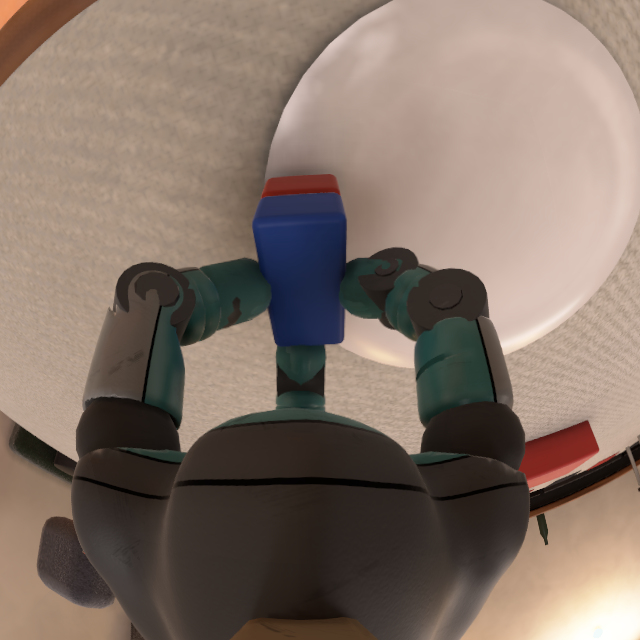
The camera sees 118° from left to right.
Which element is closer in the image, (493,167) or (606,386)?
(493,167)

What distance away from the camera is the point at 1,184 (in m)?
0.12

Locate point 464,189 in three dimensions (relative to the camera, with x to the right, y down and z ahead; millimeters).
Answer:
(80, -72, 149)

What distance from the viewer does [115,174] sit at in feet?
0.43

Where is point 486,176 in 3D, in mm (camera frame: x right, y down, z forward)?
(92, -79, 142)

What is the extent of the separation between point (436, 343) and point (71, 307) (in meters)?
0.27

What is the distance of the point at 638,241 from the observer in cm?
16.2

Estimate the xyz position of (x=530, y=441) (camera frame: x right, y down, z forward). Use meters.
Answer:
(0.414, 0.239, 0.481)

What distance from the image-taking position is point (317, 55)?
101mm

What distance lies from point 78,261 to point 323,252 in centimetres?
18.7

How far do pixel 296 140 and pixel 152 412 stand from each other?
0.409 feet

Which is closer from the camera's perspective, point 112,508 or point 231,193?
point 112,508

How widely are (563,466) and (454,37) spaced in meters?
0.67

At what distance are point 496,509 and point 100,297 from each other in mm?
255

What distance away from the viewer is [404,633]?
2.3 cm

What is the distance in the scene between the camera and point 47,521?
0.81 metres

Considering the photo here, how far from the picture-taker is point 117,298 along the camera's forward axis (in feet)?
0.22

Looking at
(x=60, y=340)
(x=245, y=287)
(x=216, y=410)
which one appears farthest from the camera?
(x=216, y=410)

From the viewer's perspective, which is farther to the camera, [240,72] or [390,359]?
[390,359]

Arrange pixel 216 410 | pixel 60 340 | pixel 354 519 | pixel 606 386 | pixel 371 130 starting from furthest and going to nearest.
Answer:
pixel 606 386
pixel 216 410
pixel 60 340
pixel 371 130
pixel 354 519

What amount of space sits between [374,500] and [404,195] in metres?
0.16

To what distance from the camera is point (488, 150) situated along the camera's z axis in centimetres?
13.1

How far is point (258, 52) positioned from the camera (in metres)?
0.10
